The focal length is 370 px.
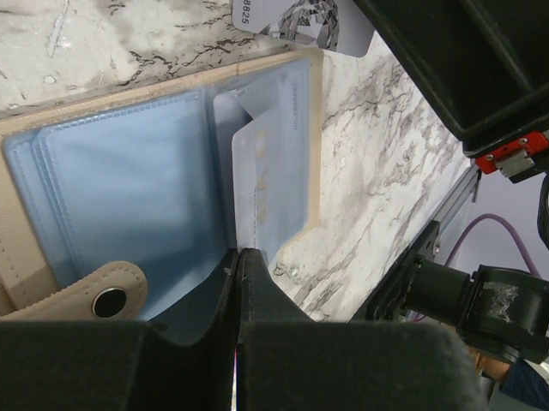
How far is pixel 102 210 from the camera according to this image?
114 millimetres

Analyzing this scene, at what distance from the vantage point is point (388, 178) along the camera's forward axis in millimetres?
327

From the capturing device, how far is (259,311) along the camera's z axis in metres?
0.083

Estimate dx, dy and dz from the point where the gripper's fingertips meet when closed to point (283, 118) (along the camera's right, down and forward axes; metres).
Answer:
(0.017, -0.061, 0.025)

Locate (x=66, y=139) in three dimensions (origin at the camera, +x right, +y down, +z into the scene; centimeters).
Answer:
(-5.8, -1.9, 10.2)

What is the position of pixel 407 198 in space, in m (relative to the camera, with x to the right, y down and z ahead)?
(0.134, -0.007, 0.384)

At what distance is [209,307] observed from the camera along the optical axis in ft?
0.279

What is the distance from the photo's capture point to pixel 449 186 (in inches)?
20.48

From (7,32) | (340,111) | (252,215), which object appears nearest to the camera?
(7,32)

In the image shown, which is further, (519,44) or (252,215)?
(252,215)

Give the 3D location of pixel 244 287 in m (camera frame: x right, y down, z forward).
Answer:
(-0.008, 0.022, 0.099)

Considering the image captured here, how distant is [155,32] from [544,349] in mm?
397

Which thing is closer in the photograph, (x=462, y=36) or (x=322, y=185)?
(x=462, y=36)

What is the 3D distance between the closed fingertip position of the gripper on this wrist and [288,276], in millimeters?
90

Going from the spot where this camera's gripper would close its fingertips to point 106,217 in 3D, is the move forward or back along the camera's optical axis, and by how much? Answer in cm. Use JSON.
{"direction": "back", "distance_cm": 3.2}

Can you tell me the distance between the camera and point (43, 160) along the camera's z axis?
0.098 m

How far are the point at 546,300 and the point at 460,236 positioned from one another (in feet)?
1.147

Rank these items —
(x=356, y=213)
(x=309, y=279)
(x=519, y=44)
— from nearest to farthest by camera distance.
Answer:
(x=519, y=44) → (x=309, y=279) → (x=356, y=213)

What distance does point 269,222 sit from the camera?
0.590 ft

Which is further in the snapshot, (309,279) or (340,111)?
(309,279)

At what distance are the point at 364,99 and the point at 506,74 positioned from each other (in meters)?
0.140

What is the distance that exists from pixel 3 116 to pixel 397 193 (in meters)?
0.324

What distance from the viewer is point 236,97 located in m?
0.148

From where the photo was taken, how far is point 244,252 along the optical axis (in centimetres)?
13.8

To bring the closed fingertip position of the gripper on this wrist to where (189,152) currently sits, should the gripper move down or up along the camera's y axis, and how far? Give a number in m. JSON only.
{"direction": "up", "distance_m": 0.040}

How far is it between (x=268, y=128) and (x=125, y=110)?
6.6cm

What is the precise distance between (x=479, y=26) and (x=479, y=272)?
354mm
